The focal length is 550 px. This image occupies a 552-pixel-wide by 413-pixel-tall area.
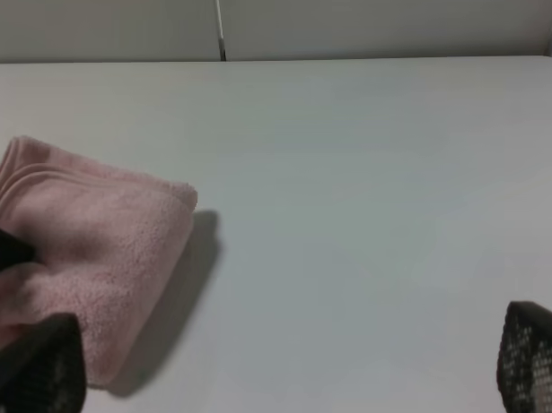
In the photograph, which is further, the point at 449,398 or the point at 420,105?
the point at 420,105

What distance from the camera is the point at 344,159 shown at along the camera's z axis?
0.530 metres

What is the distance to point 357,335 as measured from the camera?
0.363m

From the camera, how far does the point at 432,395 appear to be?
0.331m

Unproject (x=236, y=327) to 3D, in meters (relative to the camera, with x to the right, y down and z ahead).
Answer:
(-0.027, 0.083, 0.372)

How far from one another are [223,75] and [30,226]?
0.351 metres

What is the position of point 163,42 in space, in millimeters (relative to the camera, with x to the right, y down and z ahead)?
(-137, -201, 675)

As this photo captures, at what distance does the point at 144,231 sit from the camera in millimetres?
346

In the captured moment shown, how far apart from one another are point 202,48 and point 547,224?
0.443m

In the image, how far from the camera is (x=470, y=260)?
0.421m

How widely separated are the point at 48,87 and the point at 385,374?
504 mm

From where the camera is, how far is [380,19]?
650 mm

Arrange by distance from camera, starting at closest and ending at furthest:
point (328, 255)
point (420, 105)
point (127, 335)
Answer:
point (127, 335)
point (328, 255)
point (420, 105)

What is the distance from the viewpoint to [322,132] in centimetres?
56.2

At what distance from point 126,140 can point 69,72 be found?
171 mm

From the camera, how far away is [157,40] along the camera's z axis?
2.206 feet

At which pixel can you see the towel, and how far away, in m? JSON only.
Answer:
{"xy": [104, 234], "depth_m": 0.342}

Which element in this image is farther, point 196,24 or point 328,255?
point 196,24
